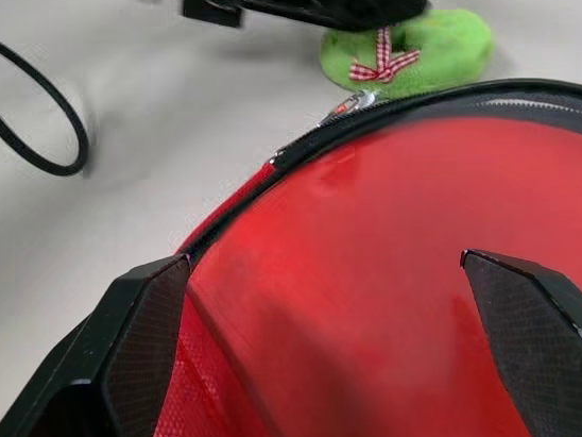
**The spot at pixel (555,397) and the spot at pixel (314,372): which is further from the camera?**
The spot at pixel (314,372)

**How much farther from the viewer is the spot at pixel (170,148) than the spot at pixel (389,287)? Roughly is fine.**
106mm

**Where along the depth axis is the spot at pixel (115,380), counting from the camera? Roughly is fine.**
61mm

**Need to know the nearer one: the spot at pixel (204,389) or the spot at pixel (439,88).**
The spot at pixel (204,389)

